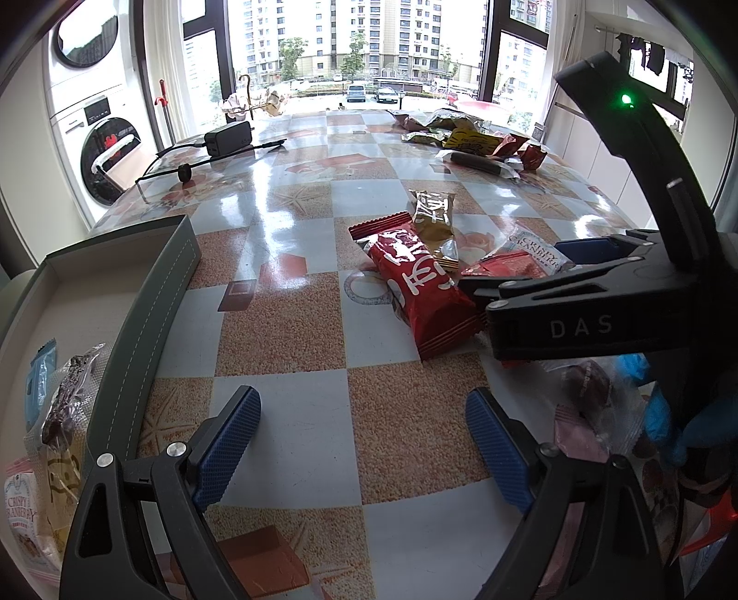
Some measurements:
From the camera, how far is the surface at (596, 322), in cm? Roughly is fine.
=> 7 centimeters
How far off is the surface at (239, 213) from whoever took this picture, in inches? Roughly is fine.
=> 8 inches
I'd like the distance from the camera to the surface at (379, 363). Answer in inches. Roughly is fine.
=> 5 inches
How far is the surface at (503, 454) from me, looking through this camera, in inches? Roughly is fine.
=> 3 inches
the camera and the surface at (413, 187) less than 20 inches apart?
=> yes
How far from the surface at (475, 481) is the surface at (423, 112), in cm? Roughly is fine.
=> 62 centimeters
